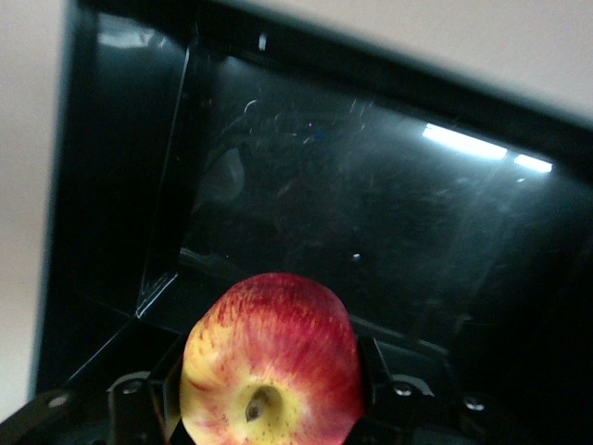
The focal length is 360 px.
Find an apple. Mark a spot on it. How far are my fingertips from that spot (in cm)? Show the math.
Where the fingertips would meet: at (276, 362), depth ≈ 16.4 cm
Apple: at (271, 370), depth ≈ 12.0 cm
Forward = object depth − fingertip depth = 12.0 − 16.4 = -4.4 cm
Right of the fingertips ≈ 0.1 cm
Down from the fingertips ≈ -1.4 cm
Straight-line distance = √(forward² + right² + down²) = √((-4.4)² + 0.1² + (-1.4)²) = 4.6 cm
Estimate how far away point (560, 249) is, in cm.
24.8
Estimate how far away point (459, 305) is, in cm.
26.7
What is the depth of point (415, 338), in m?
0.278
